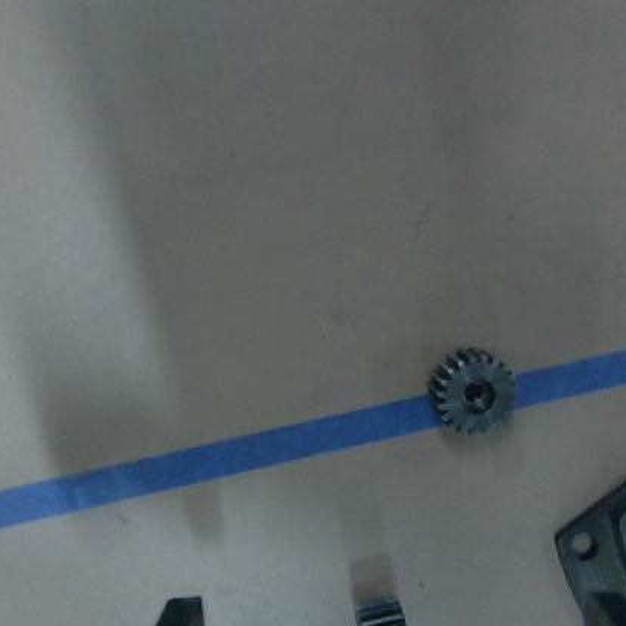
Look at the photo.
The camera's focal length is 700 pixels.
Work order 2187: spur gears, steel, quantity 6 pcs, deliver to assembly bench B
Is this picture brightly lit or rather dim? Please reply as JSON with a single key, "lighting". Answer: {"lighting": "dim"}
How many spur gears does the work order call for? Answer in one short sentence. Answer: The work order calls for 6 pcs of spur gears.
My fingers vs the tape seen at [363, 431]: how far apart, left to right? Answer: Left: 0.5 centimetres.
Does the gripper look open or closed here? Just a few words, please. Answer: It looks open
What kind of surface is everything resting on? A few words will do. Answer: A plain, flat greyish-brown surface
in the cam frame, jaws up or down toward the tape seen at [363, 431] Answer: Up.
